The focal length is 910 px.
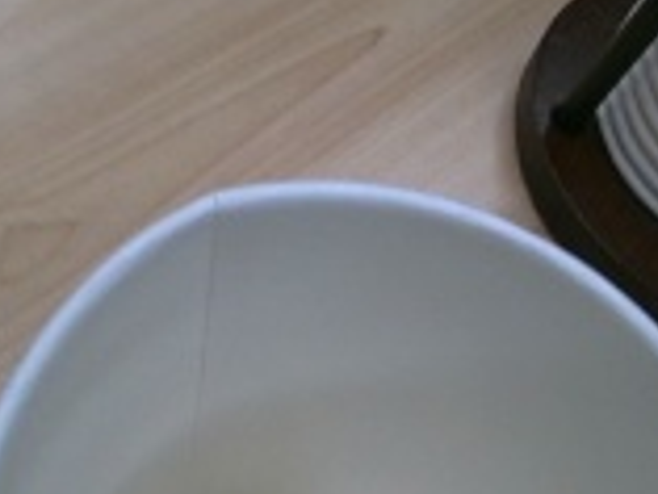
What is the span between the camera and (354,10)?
0.23m

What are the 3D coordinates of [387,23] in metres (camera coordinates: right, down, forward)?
(0.014, -0.055, 0.231)

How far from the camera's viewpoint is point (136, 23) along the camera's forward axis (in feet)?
0.71

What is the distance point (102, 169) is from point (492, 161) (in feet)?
0.29

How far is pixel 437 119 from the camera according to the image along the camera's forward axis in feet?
0.72

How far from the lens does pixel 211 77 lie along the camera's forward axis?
8.35 inches

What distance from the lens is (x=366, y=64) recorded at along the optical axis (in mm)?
223

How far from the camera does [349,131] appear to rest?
212 millimetres

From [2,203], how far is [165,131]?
3.9cm

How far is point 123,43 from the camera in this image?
21.2 centimetres

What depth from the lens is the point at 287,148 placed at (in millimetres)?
206

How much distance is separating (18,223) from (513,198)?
109 mm

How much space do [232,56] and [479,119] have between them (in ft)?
0.20

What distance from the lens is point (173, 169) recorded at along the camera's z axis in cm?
19.7

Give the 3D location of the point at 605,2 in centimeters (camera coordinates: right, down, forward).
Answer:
(6.7, -6.0, 23.5)

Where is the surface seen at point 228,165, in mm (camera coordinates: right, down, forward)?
(-22, -18, 201)
